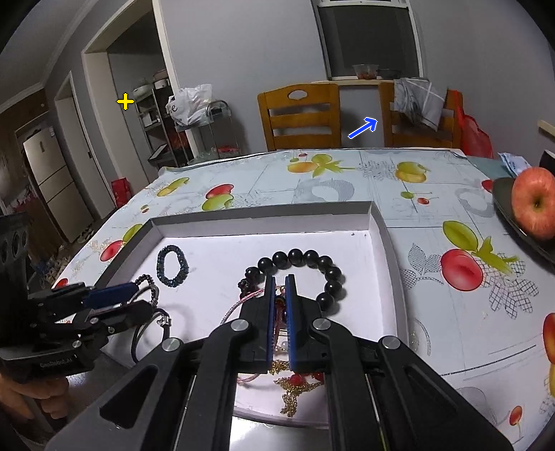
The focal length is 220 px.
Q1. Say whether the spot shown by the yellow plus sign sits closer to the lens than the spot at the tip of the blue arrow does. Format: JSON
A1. {"value": false}

